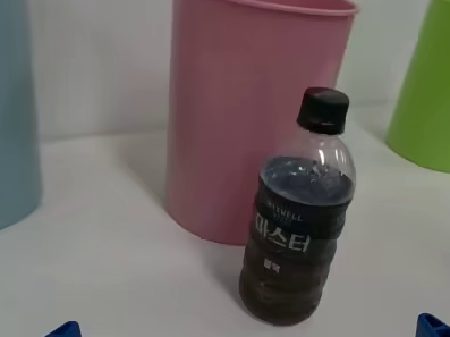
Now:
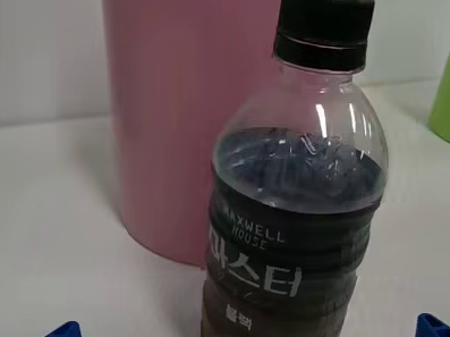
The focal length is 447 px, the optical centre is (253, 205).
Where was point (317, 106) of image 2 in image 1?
[319, 150]
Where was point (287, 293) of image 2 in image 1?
[301, 249]
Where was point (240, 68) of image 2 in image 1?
[266, 119]
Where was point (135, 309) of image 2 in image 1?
[191, 271]
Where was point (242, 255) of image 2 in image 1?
[277, 228]
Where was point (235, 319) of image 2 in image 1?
[269, 266]
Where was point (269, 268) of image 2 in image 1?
[292, 235]
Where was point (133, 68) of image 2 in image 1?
[195, 115]
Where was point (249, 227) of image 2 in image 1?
[283, 213]
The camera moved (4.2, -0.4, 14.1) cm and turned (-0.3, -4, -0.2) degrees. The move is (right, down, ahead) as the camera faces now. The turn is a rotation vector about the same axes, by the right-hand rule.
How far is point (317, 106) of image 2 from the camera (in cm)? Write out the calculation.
Match in image 1: (319, 150)
Lens distortion: small
Corrected for the turn = (319, 150) rotated by (0.3, 4, 0.2) degrees = (352, 147)
Disparity in y = 147 - 106 = 41 px
Pixels from centre = 147 - 205 = -58 px
Depth = (focal length * move down - pixels from centre * move ahead) / disparity = (447 * (-0.4) - (-58) * 14.1) / 41 = (-178.8 - (-817.8)) / 41 = 639 / 41 = 15.6 cm
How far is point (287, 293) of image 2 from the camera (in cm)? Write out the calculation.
Match in image 1: (301, 249)
Lens distortion: small
Corrected for the turn = (301, 249) rotated by (0.3, 4, 0.2) degrees = (333, 247)
Disparity in x = 333 - 287 = 46 px
Pixels from centre = 333 - 253 = 80 px
Depth = (focal length * move right - pixels from centre * move ahead) / disparity = (447 * 4.2 - 80 * 14.1) / 46 = (1877.4 - 1128) / 46 = 749.4 / 46 = 16.3 cm
